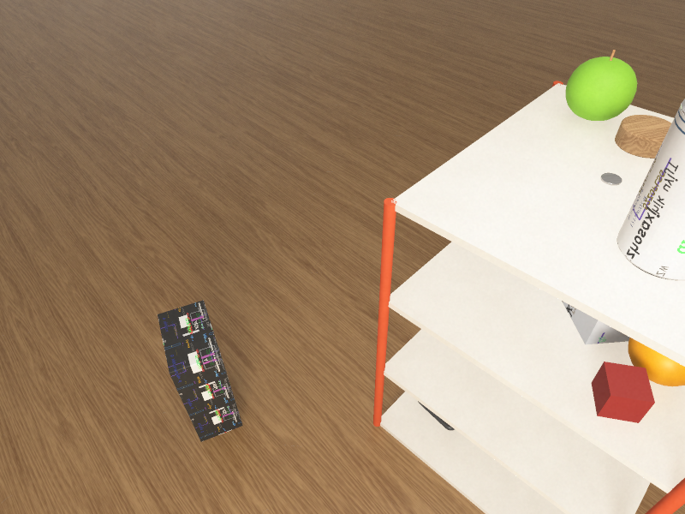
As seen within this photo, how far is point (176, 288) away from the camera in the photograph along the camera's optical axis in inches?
36.44

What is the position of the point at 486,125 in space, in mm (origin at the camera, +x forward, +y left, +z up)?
(1344, -392, 358)

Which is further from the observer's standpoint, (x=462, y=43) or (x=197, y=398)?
(x=462, y=43)

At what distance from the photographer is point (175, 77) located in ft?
5.271

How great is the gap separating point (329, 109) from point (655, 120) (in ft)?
3.399

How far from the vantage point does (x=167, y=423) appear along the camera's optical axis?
0.728 metres

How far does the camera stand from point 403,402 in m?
0.737

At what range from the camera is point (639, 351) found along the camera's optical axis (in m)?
0.439

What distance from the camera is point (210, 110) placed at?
143.9 centimetres

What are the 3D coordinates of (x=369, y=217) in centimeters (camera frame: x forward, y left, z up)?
(106.7, -5.8, 8.6)

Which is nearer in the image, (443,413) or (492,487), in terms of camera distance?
(443,413)

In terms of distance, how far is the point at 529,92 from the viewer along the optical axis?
1480 millimetres

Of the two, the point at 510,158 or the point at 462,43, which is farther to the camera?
the point at 462,43

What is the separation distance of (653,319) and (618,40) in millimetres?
1810

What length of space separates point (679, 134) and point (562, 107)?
10.61 inches

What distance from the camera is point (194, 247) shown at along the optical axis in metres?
1.008

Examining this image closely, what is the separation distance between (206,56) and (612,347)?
5.421 feet
